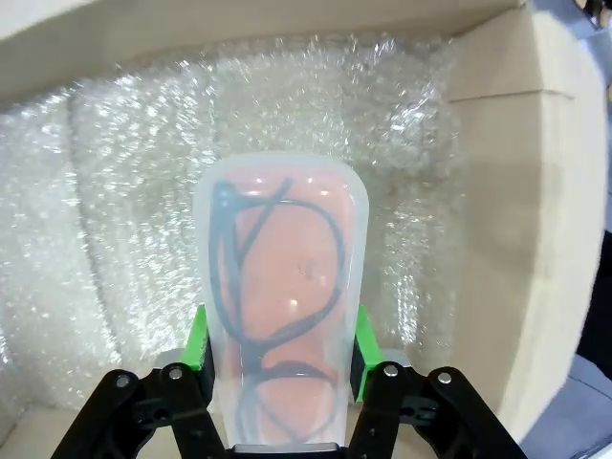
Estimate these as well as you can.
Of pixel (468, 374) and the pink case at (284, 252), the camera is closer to the pink case at (284, 252).
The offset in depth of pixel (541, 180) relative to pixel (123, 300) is -8 cm.
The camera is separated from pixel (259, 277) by 12 cm.
